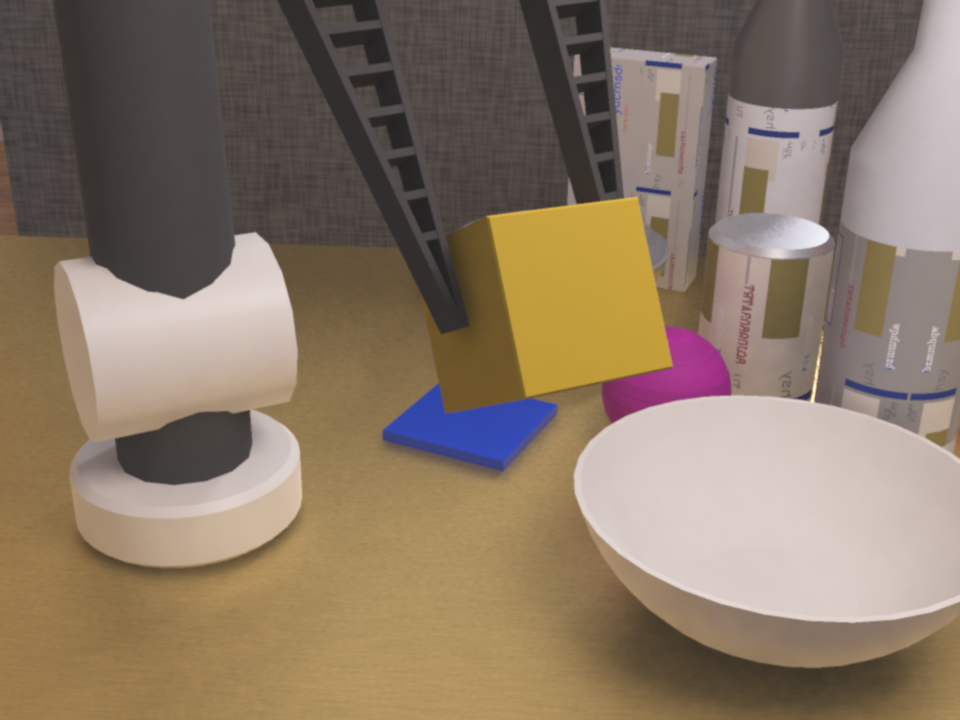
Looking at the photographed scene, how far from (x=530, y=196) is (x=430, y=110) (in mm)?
138

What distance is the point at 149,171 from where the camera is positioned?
21.49 inches

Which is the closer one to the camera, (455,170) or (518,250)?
(518,250)

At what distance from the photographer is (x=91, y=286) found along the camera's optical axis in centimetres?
55.8

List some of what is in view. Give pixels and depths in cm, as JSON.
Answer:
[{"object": "tile", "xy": [471, 429], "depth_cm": 71.9}, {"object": "cube", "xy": [550, 305], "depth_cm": 24.8}]

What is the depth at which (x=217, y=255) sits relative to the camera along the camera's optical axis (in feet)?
1.889

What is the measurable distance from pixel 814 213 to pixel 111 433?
0.536 metres

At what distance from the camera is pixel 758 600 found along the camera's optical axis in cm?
57.7

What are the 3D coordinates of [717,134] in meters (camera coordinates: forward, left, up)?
(1.258, -0.244, 0.231)

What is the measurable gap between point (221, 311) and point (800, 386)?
14.21 inches

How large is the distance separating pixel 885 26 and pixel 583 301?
3.520 feet

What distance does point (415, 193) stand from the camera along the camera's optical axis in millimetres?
252

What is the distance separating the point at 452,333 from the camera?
10.44 inches

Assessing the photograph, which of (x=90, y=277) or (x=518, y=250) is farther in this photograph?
(x=90, y=277)

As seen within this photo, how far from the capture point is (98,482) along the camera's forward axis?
1.981 feet

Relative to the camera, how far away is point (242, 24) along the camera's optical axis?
1.234m

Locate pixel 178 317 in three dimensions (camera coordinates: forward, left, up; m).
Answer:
(0.564, 0.139, 0.020)

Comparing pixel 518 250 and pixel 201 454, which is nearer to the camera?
pixel 518 250
